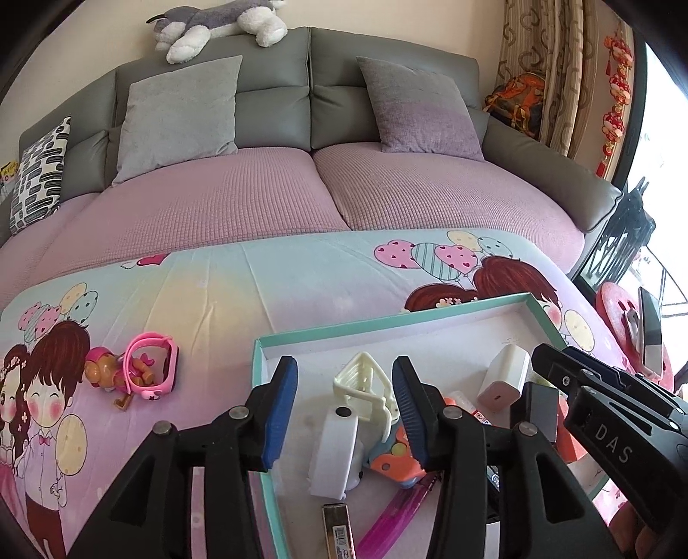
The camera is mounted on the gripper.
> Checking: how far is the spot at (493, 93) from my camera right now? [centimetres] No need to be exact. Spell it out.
Eighty-nine centimetres
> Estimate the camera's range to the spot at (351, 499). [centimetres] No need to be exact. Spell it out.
Fourteen centimetres
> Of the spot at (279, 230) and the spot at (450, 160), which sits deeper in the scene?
The spot at (450, 160)
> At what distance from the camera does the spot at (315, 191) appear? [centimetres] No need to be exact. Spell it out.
Forty-nine centimetres
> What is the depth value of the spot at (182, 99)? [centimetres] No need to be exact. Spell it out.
Forty-nine centimetres
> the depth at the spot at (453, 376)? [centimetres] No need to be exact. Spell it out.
Twenty-one centimetres
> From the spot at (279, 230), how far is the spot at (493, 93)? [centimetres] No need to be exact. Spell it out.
One hundred forty centimetres
